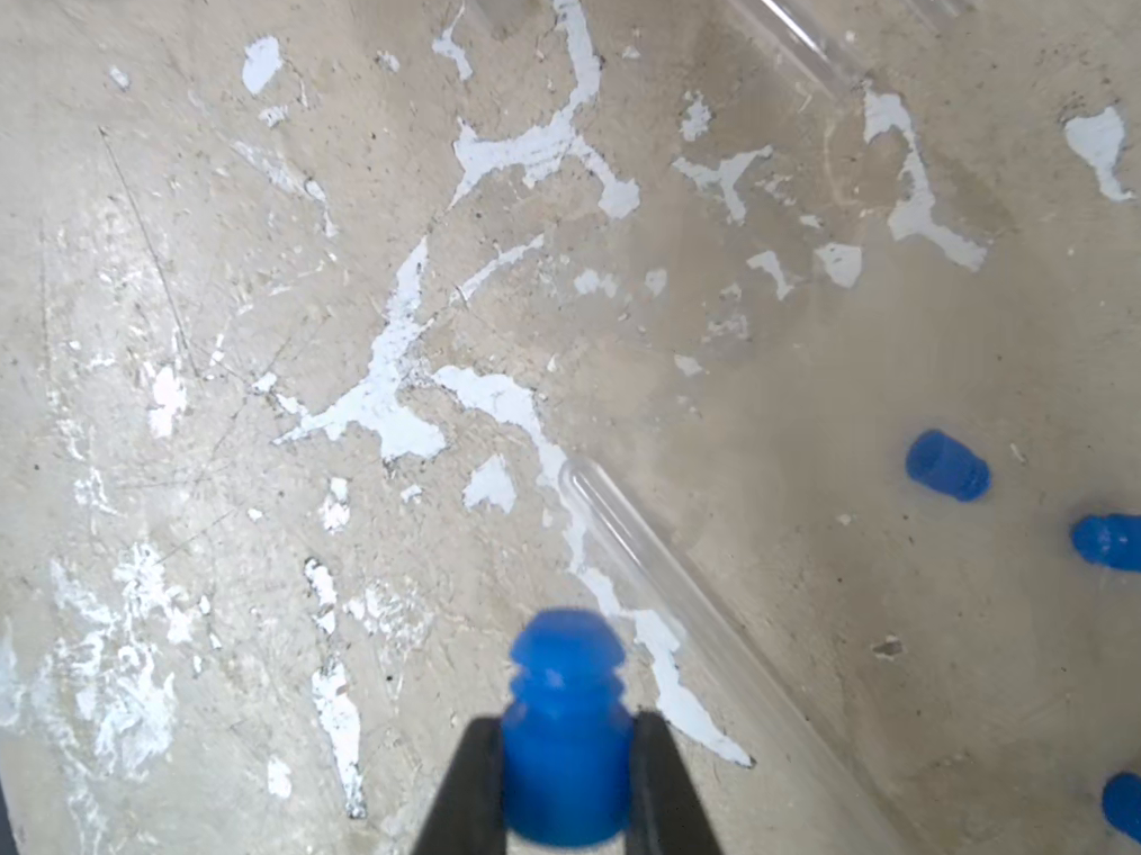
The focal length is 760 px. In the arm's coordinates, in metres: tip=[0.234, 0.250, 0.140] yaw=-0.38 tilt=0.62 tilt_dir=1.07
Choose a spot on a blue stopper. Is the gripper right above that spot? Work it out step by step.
Blue stopper: pixel (565, 725)
Going straight down, the gripper lands at: (561, 762)
Gap right in the picture ≈ -0.001 m
Gap up in the picture ≈ 0.007 m
Picture right, in the arm's axes = (cos(yaw), sin(yaw)) = (cos(-0.38), sin(-0.38)) = (0.929, -0.371)
Picture up, in the arm's axes = (-sin(yaw), cos(yaw)) = (0.371, 0.929)
Move = gap right × picture right + gap up × picture up = -0.001 × (0.929, -0.371) + 0.007 × (0.371, 0.929) = (0.002, 0.007) m
New position = tip + move = (0.234, 0.250) + (0.002, 0.007) = (0.236, 0.257) m
Length of the move = √(0.002² + 0.007²) = 0.007 m
Lined up (within 0.02 m)? 0.007 < 0.02, so yes
